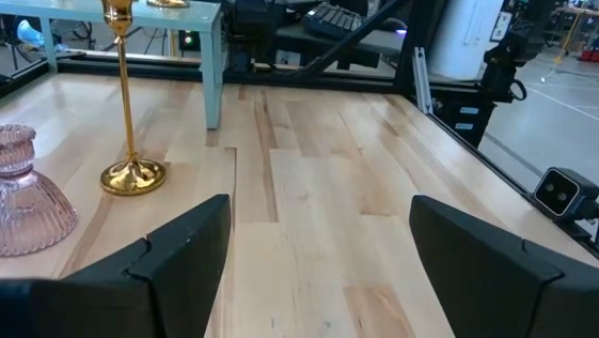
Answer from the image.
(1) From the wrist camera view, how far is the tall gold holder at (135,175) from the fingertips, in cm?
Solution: about 30.1 cm
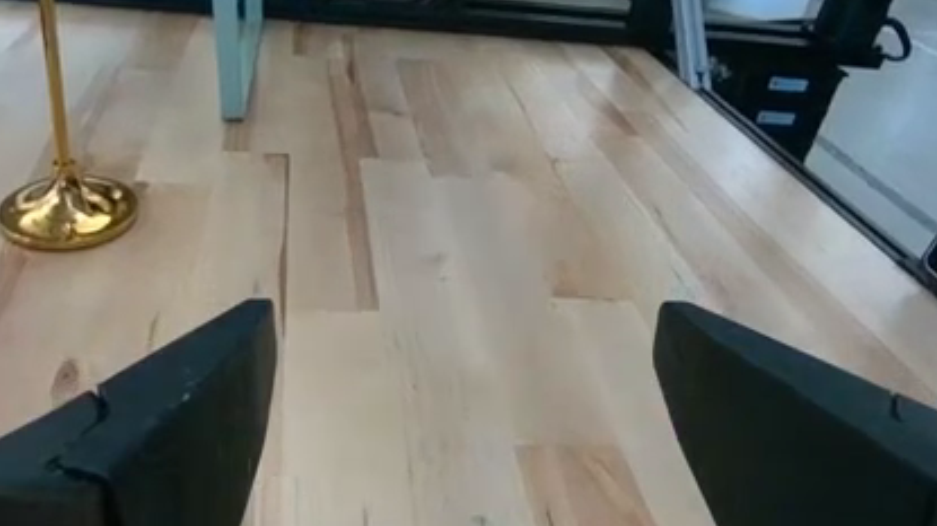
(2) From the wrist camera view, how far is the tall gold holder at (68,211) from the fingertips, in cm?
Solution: about 28.1 cm
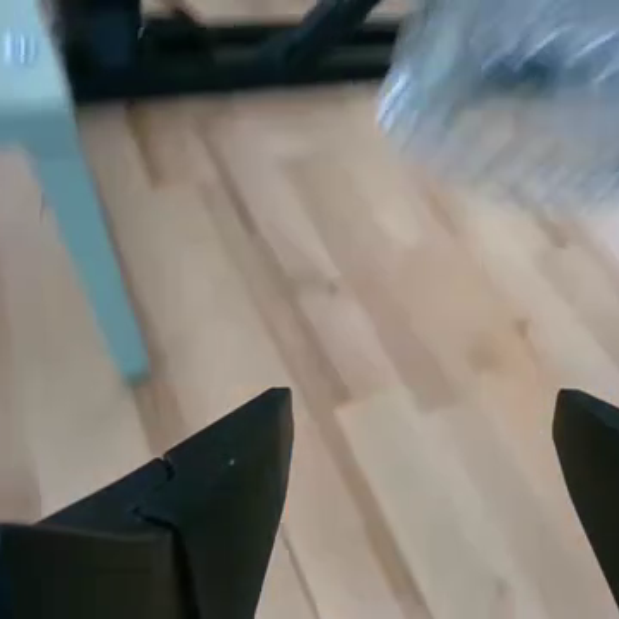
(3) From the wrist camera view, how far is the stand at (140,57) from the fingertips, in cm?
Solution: about 38.5 cm
